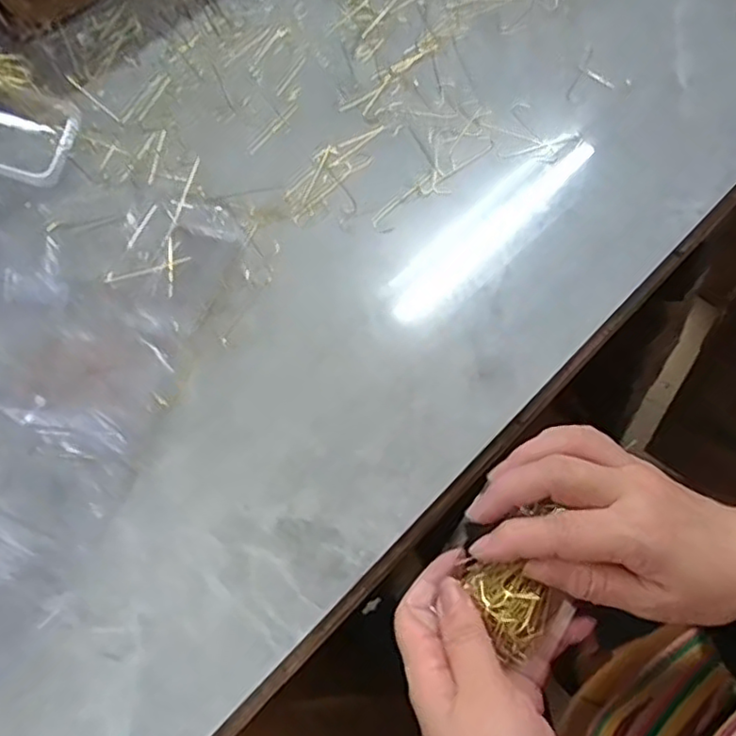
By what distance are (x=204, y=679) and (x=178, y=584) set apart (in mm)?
51

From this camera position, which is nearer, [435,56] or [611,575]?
[611,575]

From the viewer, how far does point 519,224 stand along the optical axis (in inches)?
17.21

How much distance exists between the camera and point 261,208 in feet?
1.554

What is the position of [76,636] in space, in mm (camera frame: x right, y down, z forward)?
(-150, 140, 362)

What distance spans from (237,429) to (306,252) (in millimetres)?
132

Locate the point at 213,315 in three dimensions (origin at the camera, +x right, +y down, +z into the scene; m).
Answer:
(-0.099, -0.035, 0.439)

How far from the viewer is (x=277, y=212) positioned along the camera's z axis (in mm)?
470

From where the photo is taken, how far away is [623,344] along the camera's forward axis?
57.4cm

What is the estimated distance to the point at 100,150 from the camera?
1.707 ft

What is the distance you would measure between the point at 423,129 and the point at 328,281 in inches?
5.94

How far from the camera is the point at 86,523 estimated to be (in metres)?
0.387

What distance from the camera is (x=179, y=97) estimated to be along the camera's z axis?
0.548 metres

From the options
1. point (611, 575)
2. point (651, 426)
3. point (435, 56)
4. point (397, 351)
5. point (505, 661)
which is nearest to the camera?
point (611, 575)

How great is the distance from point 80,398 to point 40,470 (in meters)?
0.048

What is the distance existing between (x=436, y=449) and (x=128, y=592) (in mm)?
183

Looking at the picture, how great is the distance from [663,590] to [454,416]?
5.82 inches

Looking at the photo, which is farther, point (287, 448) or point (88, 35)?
point (88, 35)

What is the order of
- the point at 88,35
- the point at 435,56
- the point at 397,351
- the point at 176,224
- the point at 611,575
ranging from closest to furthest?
1. the point at 611,575
2. the point at 397,351
3. the point at 176,224
4. the point at 435,56
5. the point at 88,35

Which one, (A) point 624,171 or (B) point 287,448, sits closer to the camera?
(B) point 287,448

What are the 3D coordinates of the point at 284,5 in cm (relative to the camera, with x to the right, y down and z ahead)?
(-7.3, -32.5, 58.7)

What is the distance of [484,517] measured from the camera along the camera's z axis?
1.011ft

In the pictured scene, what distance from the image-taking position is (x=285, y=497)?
37.4 centimetres
